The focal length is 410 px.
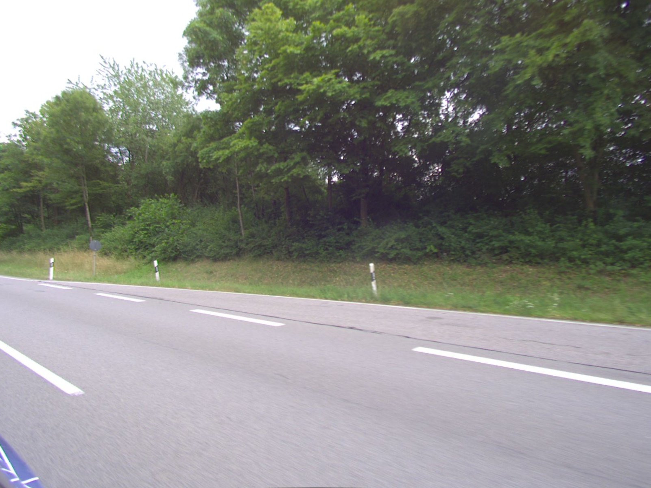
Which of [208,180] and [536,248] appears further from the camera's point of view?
[208,180]

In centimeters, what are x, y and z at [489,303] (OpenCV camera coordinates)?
(382, 135, 953)

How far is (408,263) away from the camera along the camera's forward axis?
52.8 feet

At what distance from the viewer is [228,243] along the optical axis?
2155cm

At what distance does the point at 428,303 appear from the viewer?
10.2 meters

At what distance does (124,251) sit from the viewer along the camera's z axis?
27584 millimetres

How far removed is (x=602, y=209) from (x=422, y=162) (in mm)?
7847

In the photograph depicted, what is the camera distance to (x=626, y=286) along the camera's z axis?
1110 cm

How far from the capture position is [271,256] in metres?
20.1

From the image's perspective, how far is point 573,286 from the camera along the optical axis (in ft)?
39.1

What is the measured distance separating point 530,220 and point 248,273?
1197 cm

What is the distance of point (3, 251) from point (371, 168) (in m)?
45.8

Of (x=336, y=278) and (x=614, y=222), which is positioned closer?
(x=614, y=222)

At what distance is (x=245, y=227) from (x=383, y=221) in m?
7.47

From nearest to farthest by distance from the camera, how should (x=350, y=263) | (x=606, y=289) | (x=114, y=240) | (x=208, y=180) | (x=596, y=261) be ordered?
(x=606, y=289) → (x=596, y=261) → (x=350, y=263) → (x=114, y=240) → (x=208, y=180)

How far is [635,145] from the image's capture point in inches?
750

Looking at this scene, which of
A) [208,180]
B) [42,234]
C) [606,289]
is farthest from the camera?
[42,234]

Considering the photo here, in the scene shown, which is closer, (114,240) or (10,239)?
(114,240)

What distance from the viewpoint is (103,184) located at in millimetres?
35821

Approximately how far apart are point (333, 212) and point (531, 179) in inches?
342

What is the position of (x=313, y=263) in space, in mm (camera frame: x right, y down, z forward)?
(-528, 861, 18599)

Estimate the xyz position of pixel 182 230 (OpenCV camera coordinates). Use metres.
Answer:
(-8.37, -0.75, 23.68)

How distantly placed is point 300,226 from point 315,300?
10.7 m
